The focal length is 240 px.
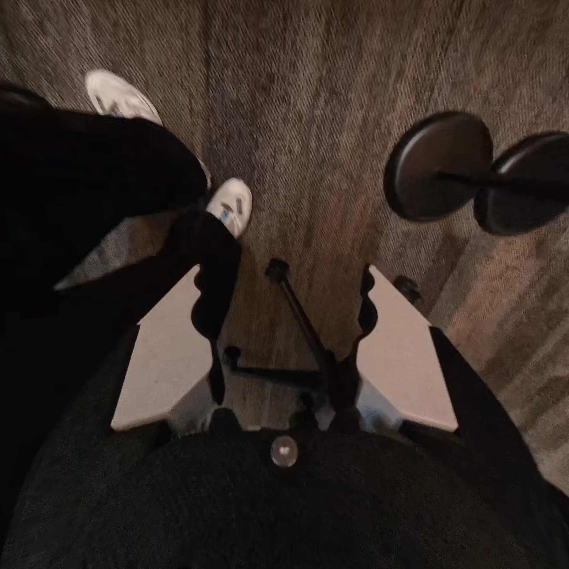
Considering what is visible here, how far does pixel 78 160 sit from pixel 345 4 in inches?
21.78

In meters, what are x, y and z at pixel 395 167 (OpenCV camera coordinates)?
(0.263, -0.277, 0.568)

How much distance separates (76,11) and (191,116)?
0.25 m

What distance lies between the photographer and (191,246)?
0.47 metres

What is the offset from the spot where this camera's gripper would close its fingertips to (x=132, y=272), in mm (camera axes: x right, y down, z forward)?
(-203, -2, 165)

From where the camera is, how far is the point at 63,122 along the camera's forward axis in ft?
0.89

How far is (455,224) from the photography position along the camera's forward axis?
65.8 cm

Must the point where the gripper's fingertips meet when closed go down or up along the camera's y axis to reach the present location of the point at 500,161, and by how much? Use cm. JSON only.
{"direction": "up", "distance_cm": 28.0}

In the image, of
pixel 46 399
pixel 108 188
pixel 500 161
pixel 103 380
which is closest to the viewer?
pixel 103 380

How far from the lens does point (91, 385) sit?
66 millimetres

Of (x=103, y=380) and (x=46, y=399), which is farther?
(x=46, y=399)

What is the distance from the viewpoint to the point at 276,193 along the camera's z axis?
0.62m

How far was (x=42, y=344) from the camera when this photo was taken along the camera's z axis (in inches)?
7.00

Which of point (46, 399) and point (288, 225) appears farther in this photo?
point (288, 225)

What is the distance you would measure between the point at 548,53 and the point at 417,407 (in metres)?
0.83

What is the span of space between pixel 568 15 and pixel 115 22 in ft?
2.87

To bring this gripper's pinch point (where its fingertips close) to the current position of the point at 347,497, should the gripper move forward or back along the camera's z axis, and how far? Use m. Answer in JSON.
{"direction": "back", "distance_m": 0.109}

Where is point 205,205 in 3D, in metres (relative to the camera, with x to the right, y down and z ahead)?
(-0.209, -0.208, 0.630)

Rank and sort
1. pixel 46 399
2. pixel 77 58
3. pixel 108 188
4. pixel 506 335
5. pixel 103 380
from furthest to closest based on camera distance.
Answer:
pixel 506 335 → pixel 77 58 → pixel 108 188 → pixel 46 399 → pixel 103 380

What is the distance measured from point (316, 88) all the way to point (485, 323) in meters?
0.90

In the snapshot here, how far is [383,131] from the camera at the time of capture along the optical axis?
0.55 m

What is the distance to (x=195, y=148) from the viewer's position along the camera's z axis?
567 millimetres

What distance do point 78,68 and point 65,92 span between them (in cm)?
6.1

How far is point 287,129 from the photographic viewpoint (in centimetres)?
54.9

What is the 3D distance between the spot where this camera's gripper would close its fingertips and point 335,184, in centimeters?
53.0

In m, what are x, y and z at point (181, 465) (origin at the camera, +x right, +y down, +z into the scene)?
(-0.020, 0.036, 0.047)

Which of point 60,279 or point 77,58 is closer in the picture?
point 60,279
